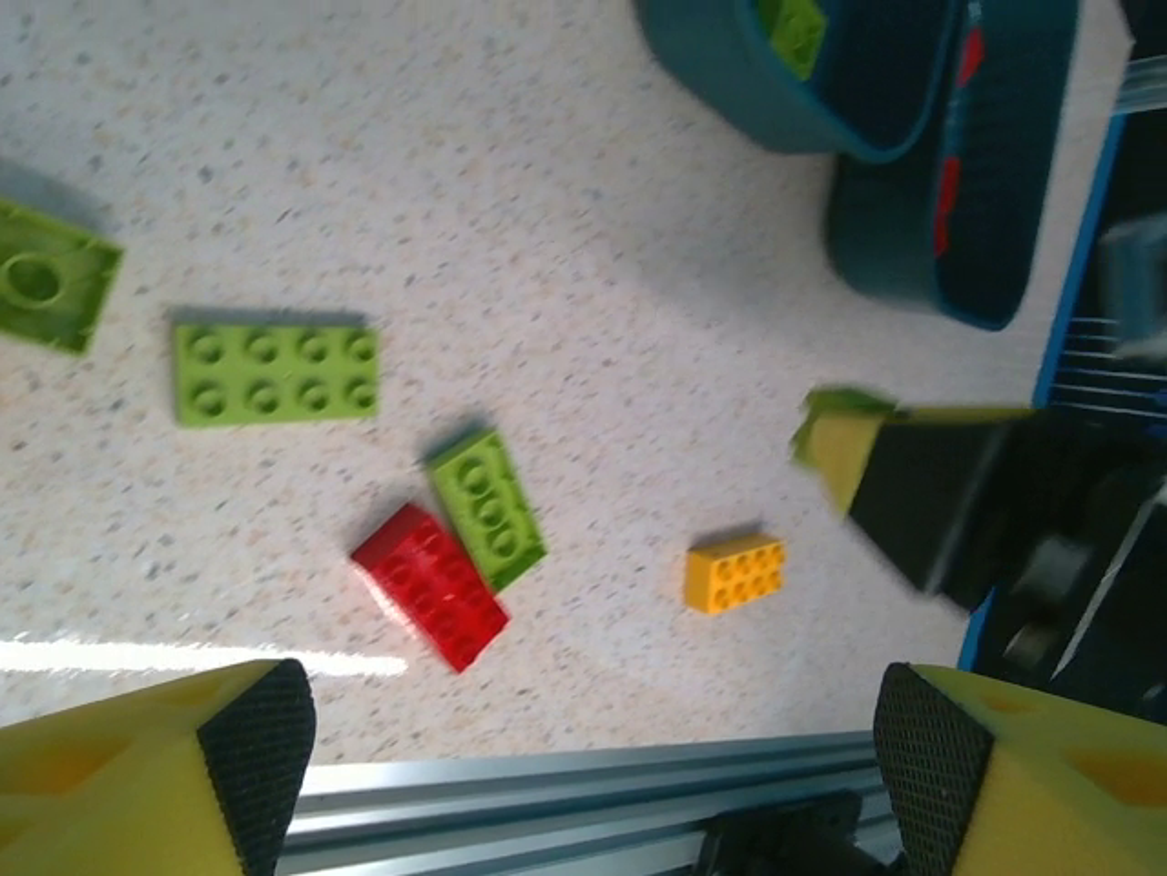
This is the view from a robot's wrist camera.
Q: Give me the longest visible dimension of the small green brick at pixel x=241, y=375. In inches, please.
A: Roughly 2.4 in.
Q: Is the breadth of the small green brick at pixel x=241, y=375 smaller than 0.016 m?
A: No.
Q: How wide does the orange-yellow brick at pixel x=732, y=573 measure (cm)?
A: It measures about 3.4 cm.
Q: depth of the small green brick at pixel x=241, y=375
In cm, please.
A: Estimated at 22.0 cm.
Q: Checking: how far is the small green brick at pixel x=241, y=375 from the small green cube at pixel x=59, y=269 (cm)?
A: Around 5.5 cm, point to point.
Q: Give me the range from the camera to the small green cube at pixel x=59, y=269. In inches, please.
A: 7.0 in, roughly.
